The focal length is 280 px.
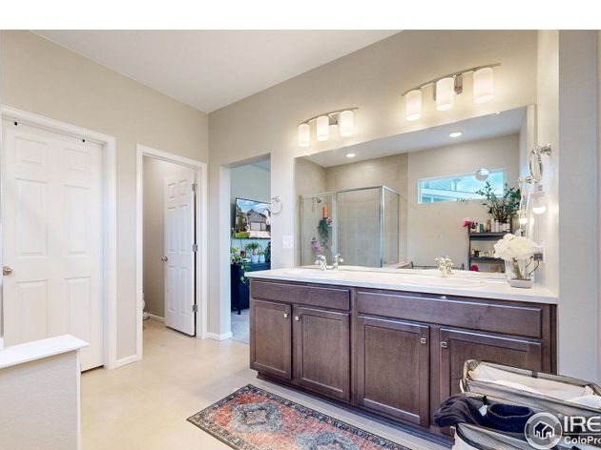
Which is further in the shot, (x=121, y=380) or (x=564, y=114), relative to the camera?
(x=121, y=380)

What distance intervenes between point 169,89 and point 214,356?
9.10ft

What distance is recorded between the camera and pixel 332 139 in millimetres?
2569

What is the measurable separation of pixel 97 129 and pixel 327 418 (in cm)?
295

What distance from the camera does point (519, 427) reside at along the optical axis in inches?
30.8

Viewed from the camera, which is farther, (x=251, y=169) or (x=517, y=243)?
(x=251, y=169)

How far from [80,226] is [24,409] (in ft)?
6.51

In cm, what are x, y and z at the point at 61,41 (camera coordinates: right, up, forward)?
(-190, 143, 222)

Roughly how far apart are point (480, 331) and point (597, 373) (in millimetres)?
408

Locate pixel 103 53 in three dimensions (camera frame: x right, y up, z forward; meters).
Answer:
(-1.67, 1.43, 2.39)

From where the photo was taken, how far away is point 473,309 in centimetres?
139

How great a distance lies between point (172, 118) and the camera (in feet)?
10.1

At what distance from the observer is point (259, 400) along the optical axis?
1.86 m

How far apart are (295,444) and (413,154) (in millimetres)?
2079

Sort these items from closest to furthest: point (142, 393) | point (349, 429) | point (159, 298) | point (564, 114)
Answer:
point (564, 114) < point (349, 429) < point (142, 393) < point (159, 298)

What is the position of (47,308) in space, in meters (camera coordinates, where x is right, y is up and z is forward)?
(-2.05, -0.68, 2.10)

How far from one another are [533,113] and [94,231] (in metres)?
3.38

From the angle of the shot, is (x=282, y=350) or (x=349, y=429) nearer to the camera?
(x=349, y=429)

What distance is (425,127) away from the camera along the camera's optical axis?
2115mm

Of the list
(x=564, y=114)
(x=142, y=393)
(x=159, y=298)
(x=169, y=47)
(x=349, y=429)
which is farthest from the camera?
(x=159, y=298)

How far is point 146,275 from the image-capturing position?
3.98m

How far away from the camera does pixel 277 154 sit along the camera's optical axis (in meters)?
2.88

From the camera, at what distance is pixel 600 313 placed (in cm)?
113
